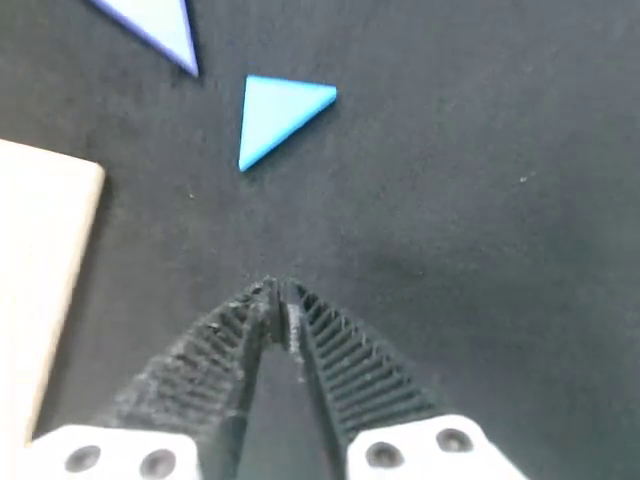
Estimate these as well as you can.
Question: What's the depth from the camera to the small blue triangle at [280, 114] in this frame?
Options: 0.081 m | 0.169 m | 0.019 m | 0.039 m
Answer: 0.169 m

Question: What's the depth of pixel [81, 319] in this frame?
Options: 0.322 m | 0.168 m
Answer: 0.168 m

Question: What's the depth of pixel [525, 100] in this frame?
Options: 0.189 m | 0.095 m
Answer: 0.189 m

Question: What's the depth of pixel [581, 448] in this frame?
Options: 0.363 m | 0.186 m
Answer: 0.186 m

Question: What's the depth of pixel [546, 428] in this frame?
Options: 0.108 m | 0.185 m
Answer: 0.185 m

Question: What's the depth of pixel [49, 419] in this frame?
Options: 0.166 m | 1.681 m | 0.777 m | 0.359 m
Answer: 0.166 m

